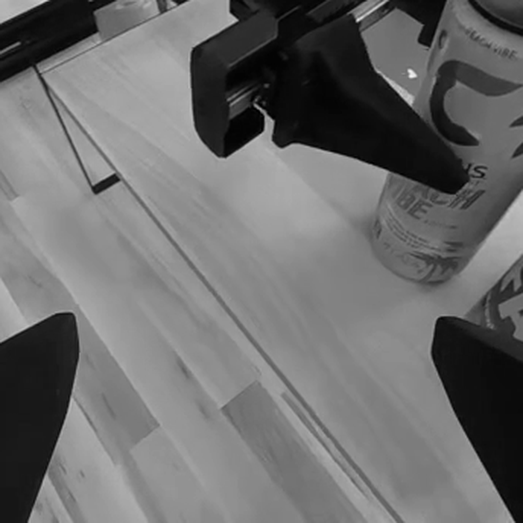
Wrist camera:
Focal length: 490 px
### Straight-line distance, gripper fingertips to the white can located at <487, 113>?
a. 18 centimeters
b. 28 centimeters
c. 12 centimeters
c

